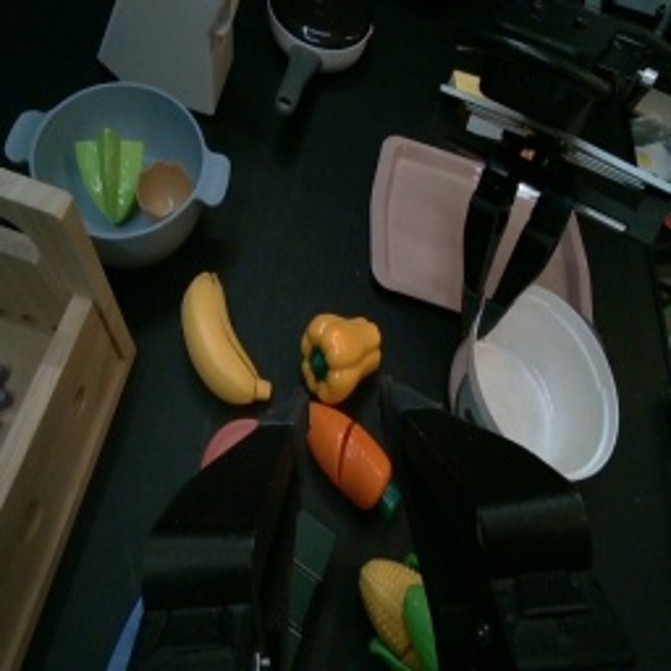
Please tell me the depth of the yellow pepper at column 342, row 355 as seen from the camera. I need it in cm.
About 30.7 cm
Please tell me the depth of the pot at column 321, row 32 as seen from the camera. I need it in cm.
About 44.3 cm
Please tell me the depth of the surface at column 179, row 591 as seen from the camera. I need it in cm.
About 6.8 cm
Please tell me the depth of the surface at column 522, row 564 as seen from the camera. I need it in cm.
About 7.1 cm
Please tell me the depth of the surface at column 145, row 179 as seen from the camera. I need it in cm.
About 34.9 cm
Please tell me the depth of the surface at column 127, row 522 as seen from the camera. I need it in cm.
About 28.1 cm
